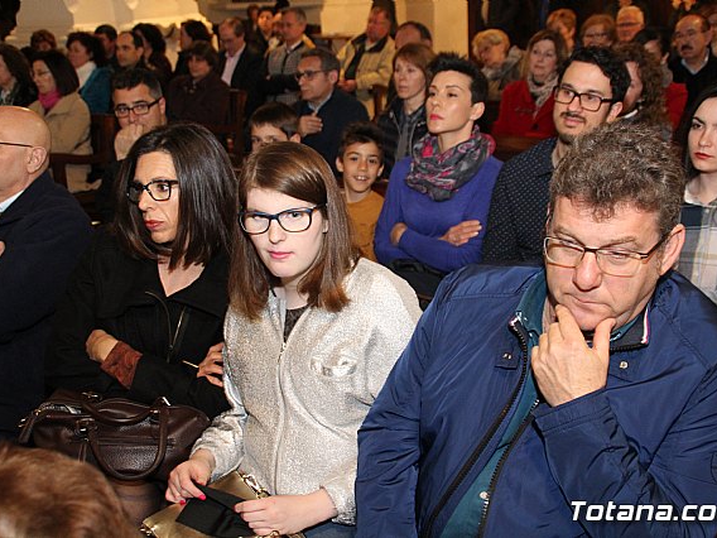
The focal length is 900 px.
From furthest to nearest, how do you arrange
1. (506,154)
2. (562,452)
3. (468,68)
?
(506,154) → (468,68) → (562,452)

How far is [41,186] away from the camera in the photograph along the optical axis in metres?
3.22

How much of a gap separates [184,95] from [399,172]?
4306 millimetres

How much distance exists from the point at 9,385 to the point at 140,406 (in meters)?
0.89

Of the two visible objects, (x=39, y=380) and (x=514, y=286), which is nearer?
(x=514, y=286)

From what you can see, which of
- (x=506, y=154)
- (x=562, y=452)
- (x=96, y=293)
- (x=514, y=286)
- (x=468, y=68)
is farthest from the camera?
(x=506, y=154)

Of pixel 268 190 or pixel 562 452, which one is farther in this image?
pixel 268 190

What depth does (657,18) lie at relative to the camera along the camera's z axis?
11.2 metres

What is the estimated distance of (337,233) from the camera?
7.20ft

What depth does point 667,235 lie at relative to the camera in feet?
5.41

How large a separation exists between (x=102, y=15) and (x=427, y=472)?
10.7m

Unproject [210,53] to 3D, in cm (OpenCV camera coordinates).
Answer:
(-128, -186, 776)

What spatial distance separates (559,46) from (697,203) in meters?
3.49

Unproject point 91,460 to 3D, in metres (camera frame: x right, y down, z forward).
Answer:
(-0.69, 0.49, 2.32)

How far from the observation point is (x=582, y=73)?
11.0ft

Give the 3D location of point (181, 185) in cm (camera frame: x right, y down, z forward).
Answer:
(-52, -25, 263)

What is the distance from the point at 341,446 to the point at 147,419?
533 millimetres

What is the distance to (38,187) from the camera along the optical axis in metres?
3.21

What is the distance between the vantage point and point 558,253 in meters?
1.68

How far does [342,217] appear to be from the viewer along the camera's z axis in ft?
7.24

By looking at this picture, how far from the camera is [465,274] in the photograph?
1924 mm

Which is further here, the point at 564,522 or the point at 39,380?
the point at 39,380

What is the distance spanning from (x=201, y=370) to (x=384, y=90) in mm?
4833
